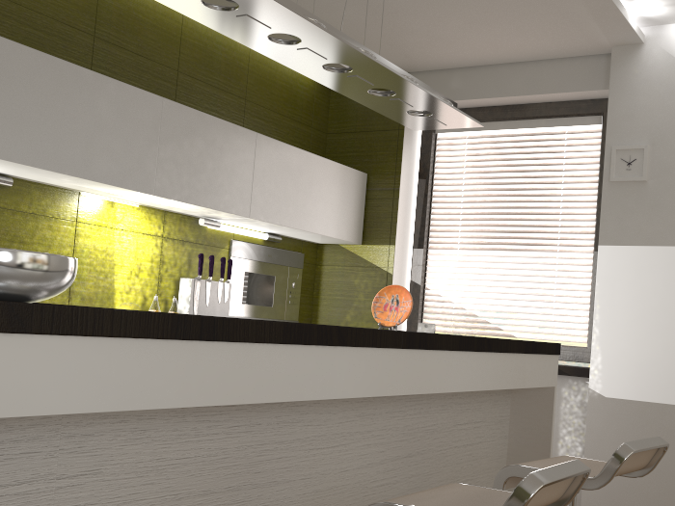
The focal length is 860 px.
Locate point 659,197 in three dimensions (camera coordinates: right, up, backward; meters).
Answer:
(1.58, 0.28, -4.13)

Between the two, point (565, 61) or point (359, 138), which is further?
point (359, 138)

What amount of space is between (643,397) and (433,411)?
1.40 m

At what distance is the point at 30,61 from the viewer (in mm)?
3240

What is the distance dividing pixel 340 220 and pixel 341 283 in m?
0.46

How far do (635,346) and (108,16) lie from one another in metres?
2.92

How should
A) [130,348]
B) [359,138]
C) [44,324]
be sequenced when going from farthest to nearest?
[359,138] > [130,348] > [44,324]

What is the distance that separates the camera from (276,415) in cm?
241

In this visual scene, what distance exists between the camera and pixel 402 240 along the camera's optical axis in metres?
5.13

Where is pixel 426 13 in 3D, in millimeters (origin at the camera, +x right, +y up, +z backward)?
(432, 1153, -4162)

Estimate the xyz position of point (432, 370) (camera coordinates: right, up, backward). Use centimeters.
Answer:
(31, -38, -276)

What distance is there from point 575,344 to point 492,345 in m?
12.2

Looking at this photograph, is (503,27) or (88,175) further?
(503,27)

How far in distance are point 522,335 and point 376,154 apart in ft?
4.60

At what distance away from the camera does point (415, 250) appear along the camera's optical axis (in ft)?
16.9

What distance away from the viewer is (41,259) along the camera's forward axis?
5.67ft

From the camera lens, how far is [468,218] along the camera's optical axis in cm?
503

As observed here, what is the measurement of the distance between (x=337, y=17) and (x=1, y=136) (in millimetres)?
1852

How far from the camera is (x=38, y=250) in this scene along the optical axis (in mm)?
3673

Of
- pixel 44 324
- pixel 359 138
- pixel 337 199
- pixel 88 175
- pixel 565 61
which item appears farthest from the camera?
pixel 359 138

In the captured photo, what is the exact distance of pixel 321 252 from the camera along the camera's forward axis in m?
5.34

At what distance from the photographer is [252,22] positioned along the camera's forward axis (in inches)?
98.6

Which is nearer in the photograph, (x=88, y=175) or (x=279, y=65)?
(x=88, y=175)
